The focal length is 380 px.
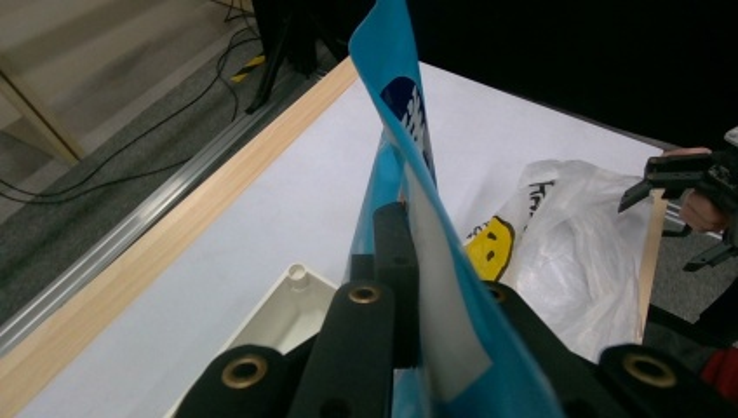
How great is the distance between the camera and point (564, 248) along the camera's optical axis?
1.586 feet

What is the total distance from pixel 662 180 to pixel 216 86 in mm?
1702

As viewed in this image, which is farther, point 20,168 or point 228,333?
point 20,168

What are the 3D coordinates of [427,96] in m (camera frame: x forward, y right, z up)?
(0.650, 0.100, 0.193)

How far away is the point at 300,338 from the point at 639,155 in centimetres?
57.7

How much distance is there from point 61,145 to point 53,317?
1.199m

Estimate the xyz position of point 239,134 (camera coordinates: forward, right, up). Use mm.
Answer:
(1498, -517, 295)

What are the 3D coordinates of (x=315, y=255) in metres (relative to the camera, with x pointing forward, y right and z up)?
(0.470, -0.066, -0.057)

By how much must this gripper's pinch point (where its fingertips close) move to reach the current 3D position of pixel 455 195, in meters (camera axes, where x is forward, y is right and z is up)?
(0.416, 0.110, 0.026)

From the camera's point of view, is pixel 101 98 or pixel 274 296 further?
pixel 101 98

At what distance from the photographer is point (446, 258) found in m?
0.078

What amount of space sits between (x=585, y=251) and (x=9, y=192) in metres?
1.739

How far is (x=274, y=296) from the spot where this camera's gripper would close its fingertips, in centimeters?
27.9

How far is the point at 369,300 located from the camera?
0.071 metres

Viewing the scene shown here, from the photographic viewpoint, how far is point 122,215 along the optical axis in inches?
50.42

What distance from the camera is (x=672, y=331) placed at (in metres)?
0.540

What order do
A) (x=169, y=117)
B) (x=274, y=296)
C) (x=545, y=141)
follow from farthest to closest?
(x=169, y=117) → (x=545, y=141) → (x=274, y=296)

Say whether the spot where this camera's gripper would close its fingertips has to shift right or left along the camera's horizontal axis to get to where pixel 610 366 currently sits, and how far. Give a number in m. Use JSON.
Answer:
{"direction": "right", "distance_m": 0.027}

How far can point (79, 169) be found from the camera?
4.510 ft

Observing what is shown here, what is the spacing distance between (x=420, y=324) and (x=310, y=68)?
1.806 meters

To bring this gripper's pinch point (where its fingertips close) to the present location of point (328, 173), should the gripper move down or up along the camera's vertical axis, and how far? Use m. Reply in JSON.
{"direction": "up", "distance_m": 0.059}

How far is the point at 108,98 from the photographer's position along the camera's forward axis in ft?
5.201

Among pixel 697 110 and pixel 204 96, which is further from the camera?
pixel 204 96

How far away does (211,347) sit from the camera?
0.404 m

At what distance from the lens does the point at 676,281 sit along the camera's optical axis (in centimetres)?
124.3

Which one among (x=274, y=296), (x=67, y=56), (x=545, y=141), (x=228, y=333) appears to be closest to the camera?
(x=274, y=296)

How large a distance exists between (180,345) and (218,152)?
115.3cm
